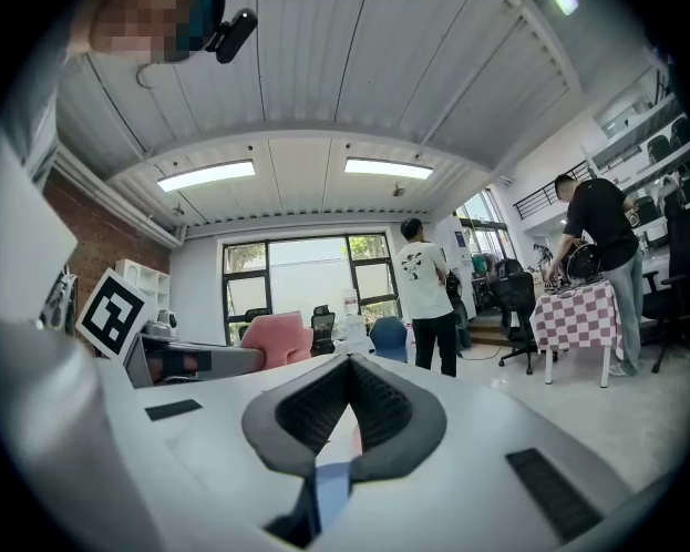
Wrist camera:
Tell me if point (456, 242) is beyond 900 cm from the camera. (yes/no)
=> No.
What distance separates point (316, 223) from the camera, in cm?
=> The depth is 310.2 cm.
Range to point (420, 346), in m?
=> Close to 1.301 m.
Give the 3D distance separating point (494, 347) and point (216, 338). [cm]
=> About 454.1 cm, straight-line.
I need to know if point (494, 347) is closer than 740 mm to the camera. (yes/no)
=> No.
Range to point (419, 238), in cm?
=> That's 131.4 cm.
